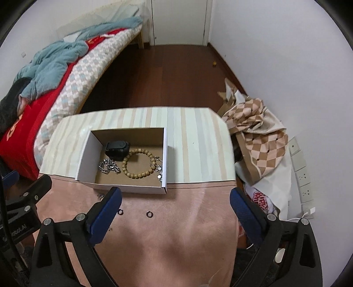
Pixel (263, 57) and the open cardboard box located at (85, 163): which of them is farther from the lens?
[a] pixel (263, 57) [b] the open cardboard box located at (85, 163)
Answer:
[a] pixel (263, 57)
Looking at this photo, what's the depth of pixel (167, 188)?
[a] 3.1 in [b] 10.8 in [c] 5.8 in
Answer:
[b] 10.8 in
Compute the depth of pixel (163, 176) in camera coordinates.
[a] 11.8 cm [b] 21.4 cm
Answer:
[b] 21.4 cm
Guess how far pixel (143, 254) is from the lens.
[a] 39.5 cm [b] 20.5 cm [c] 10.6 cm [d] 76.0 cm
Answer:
[b] 20.5 cm
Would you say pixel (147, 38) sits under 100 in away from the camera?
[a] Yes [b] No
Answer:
[a] Yes
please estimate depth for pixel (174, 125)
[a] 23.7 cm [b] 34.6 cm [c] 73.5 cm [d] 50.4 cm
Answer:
[b] 34.6 cm
